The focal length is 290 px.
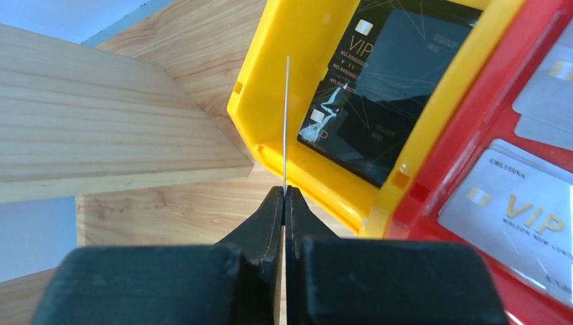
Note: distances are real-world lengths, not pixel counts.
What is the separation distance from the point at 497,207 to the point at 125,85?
1.017ft

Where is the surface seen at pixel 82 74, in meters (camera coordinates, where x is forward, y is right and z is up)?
(0.248, -0.174, 0.075)

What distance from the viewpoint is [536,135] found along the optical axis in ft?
0.513

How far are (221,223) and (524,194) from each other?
25.7cm

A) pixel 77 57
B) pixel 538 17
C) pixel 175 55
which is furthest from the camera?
pixel 175 55

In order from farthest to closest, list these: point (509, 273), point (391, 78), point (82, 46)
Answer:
point (82, 46) → point (391, 78) → point (509, 273)

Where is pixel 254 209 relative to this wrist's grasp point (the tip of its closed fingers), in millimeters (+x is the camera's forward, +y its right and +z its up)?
(136, -23, -30)

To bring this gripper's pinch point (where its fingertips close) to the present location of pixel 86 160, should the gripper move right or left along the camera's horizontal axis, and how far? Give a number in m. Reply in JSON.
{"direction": "left", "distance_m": 0.112}

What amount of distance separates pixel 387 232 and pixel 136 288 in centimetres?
12.6

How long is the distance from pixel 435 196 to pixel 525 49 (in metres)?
0.063

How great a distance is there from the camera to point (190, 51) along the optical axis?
0.331 meters

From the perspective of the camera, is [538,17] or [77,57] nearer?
[538,17]

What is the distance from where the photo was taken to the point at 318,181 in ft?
0.633

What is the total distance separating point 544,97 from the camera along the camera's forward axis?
0.506 feet

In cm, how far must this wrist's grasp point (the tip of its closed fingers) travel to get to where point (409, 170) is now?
6.7

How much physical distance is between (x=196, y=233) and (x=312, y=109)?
0.204 m

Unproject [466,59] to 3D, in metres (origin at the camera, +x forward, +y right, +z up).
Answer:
(0.113, 0.072, 0.040)

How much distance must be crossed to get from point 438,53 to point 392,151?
6.8 centimetres

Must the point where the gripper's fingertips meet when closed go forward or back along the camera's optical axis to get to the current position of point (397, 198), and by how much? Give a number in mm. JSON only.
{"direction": "back", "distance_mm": 20}

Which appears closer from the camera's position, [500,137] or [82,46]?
[500,137]

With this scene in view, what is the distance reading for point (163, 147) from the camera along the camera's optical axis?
0.227 metres

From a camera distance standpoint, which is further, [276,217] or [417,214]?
[417,214]

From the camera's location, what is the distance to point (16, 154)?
14.9 centimetres

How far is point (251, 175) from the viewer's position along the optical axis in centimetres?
28.6

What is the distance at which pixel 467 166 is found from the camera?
0.575ft

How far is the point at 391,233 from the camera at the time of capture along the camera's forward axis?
136 millimetres

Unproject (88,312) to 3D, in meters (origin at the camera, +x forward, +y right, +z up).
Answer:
(0.030, -0.020, -0.016)
